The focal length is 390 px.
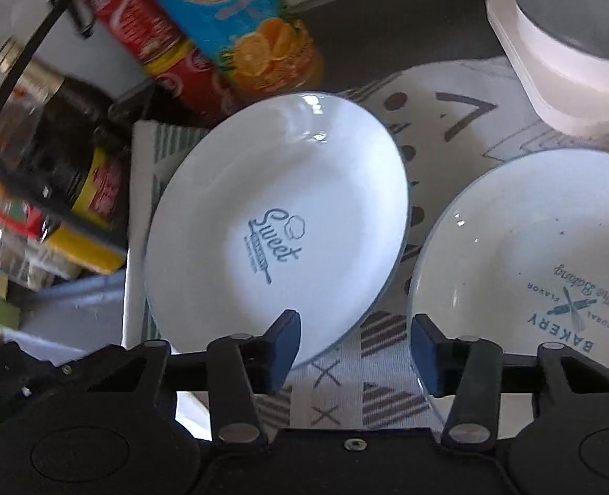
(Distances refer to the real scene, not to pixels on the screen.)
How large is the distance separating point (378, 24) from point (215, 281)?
24.5cm

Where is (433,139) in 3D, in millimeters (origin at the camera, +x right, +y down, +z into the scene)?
(83, -71, 239)

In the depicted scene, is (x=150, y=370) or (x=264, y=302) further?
(x=264, y=302)

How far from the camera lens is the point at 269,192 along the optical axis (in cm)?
28.7

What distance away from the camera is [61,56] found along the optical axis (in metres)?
0.275

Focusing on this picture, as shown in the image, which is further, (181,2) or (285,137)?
(285,137)

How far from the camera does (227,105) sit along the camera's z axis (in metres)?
0.333

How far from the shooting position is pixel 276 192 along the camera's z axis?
284 millimetres

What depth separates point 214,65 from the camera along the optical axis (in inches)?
10.88

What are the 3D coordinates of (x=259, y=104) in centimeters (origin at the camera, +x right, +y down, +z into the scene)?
(-3.6, -10.6, 27.8)

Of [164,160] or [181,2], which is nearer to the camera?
[181,2]

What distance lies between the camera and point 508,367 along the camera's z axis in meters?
0.079

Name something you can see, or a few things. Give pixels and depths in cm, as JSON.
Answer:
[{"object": "patterned cloth", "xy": [387, 384], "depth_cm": 20.4}]

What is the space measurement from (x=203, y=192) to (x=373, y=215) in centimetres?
13.8

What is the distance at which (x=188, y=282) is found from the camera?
0.925 ft

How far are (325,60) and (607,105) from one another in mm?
225

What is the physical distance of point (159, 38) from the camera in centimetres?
26.7

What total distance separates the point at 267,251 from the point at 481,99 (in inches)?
7.07
